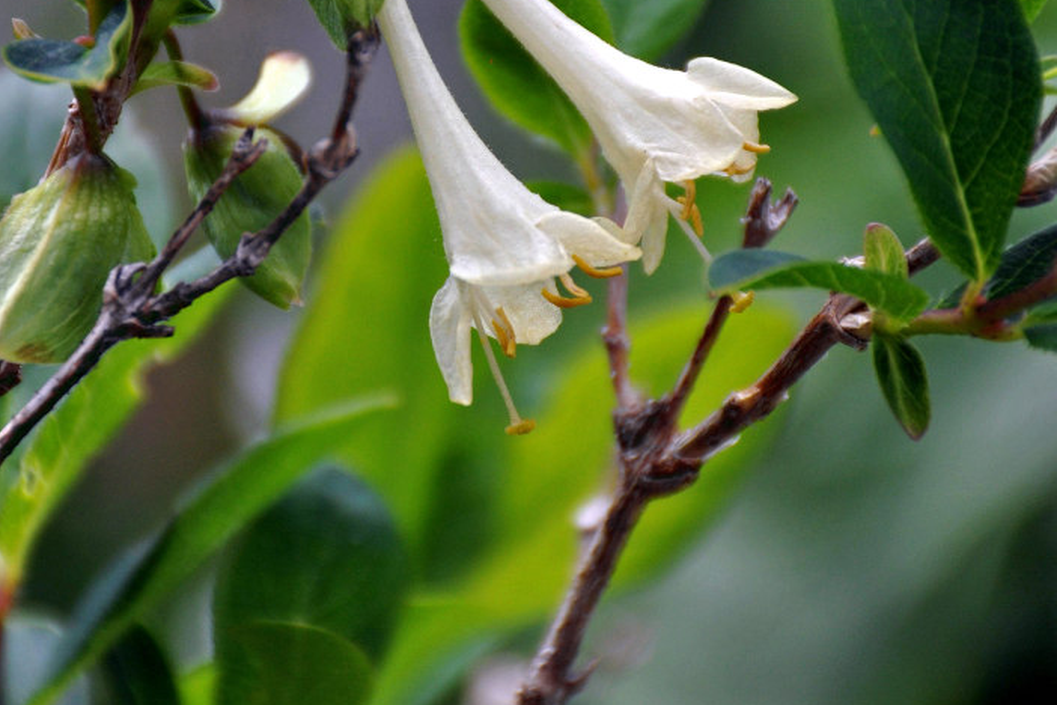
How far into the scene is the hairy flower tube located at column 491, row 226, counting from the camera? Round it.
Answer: 0.15 meters.
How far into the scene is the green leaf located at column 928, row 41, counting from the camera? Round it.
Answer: 0.14 meters.
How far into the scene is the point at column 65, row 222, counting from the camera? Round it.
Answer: 0.14 meters.
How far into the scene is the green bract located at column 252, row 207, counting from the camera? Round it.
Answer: 0.15 meters.
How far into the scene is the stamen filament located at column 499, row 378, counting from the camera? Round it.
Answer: 0.14 meters.
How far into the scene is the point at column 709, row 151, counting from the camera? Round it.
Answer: 0.15 meters.
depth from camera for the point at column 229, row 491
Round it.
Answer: 0.18 meters.
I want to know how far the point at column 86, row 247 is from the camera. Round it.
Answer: 0.14 meters.
